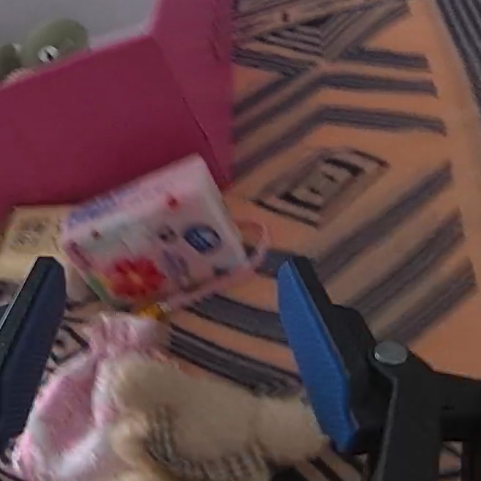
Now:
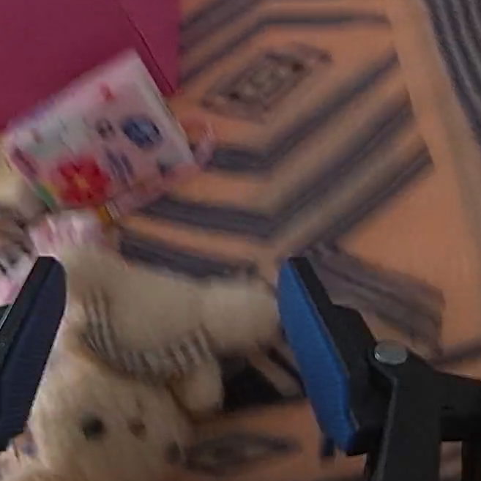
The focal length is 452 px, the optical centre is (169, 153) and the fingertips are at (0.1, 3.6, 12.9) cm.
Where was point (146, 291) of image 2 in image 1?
[207, 406]
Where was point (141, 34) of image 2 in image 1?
[201, 126]
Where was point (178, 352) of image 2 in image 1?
[235, 464]
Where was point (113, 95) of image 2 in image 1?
[178, 203]
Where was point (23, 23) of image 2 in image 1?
[83, 109]
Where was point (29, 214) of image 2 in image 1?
[76, 298]
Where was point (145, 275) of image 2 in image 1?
[207, 391]
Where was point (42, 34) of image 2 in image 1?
[101, 122]
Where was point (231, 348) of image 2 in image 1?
[282, 459]
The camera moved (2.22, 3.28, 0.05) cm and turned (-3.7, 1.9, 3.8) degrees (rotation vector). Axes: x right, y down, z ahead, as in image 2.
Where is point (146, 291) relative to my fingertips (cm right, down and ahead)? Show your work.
Same point in image 1: (207, 406)
Lens distortion: too large to triangulate
Depth: about 14.4 cm
Right of the camera = (x - centre x) * depth / focal length = (146 - 169) * 14.4 / 452 = -0.7 cm
Down from the camera = (y - centre y) * depth / focal length = (291 - 153) * 14.4 / 452 = 4.4 cm
From the fingertips = (right, down, depth) - fingertips = (-0.7, 4.4, 14.4) - (0.1, 3.6, 12.9) = (-0.8, 0.8, 1.5) cm
Between the fingers? maybe
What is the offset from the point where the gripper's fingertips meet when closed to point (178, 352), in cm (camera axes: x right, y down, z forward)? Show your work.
Same point in image 1: (235, 464)
Lens distortion: too large to triangulate
Depth: about 13.1 cm
Right of the camera: about 0.3 cm
Down from the camera: about 6.2 cm
From the fingertips = (right, down, depth) - fingertips = (0.3, 6.2, 13.1) - (0.1, 3.6, 12.9) = (0.2, 2.6, 0.2) cm
Between the fingers? no
